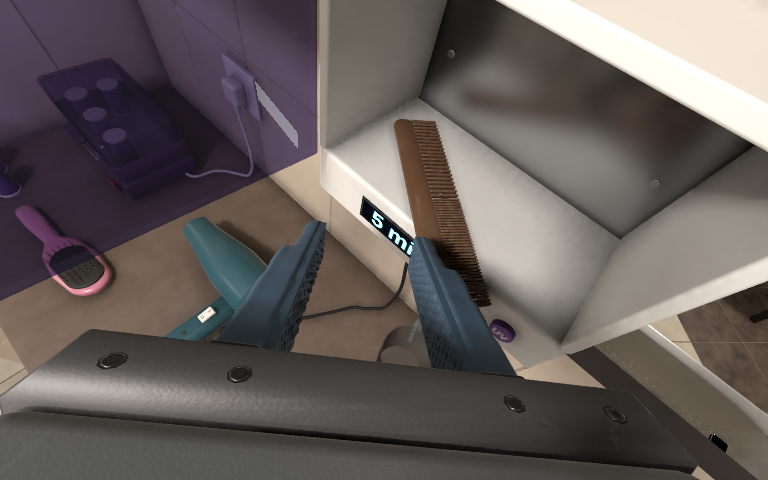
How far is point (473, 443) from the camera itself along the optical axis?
6.1 centimetres

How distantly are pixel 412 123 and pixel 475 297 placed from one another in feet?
0.54

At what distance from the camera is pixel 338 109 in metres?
0.24

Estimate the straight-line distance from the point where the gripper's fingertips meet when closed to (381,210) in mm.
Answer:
55

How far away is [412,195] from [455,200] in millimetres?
34

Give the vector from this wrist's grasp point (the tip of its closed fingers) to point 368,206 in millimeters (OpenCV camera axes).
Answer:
(-3, -31, 55)

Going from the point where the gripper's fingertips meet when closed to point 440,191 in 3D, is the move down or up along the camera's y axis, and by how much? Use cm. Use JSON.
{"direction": "up", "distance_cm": 4.2}

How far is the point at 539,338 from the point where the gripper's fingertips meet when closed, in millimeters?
125

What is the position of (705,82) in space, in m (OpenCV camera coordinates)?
(0.094, -0.046, 0.096)

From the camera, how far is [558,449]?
0.06 m

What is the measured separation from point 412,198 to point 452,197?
33 millimetres

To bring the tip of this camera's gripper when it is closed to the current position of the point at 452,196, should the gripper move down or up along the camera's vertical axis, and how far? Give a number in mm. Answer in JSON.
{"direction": "up", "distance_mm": 38}

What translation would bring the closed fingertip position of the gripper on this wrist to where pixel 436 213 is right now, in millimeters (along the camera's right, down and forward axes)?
(48, -24, 36)

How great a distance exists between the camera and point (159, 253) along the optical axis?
0.60m

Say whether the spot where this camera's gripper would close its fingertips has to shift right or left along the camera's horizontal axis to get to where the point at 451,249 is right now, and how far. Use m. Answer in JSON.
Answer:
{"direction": "right", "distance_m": 0.056}

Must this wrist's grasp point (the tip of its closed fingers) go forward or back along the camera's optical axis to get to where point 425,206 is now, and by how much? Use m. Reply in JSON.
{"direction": "forward", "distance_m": 0.035}

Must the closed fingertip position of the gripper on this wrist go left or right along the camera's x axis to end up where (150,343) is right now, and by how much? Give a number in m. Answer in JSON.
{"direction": "left", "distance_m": 0.040}

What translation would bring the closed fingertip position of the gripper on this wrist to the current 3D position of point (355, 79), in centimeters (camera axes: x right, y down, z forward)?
(-1.0, -11.7, 2.4)

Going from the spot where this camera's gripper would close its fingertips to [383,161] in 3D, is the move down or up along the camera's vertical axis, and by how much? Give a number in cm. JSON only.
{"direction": "up", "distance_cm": 6.7}

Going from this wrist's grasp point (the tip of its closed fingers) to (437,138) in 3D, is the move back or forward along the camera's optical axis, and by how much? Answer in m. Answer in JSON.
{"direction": "forward", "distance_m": 0.079}
